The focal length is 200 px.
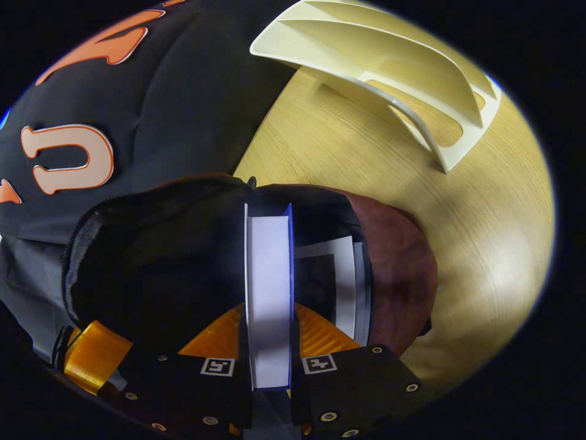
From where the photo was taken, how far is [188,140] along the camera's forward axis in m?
0.382

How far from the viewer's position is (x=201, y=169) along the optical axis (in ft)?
1.589

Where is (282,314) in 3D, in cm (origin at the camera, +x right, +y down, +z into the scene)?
(-0.4, 7.0, 11.6)

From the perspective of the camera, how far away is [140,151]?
32.8 centimetres

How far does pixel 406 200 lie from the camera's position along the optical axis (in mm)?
208

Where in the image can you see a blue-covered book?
(268,287)

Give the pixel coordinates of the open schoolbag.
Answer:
[156, 256]

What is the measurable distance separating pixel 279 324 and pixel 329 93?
40.7 cm

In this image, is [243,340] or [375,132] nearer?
[243,340]

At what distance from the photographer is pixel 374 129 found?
239 millimetres

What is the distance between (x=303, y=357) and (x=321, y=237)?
0.180m

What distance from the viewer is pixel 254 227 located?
0.131 meters

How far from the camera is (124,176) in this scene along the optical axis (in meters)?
0.370

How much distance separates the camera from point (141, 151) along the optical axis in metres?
0.330

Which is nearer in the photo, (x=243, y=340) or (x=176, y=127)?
(x=243, y=340)

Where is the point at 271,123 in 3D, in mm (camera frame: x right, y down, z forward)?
(-43, -277, 443)

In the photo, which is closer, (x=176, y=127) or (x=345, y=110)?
(x=345, y=110)

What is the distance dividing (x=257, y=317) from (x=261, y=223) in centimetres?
7.2

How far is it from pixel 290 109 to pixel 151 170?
39.1 cm
